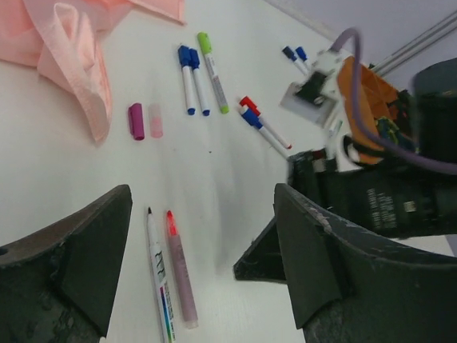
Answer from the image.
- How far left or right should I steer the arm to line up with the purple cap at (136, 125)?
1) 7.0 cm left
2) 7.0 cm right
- 1) 7.0 cm left
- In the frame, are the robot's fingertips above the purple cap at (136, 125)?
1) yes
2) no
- 2) no
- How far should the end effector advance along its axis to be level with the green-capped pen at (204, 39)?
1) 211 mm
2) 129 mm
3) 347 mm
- 3) 347 mm
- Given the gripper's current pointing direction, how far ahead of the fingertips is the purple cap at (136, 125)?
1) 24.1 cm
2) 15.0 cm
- 2) 15.0 cm
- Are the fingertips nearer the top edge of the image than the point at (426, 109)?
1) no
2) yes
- 1) no
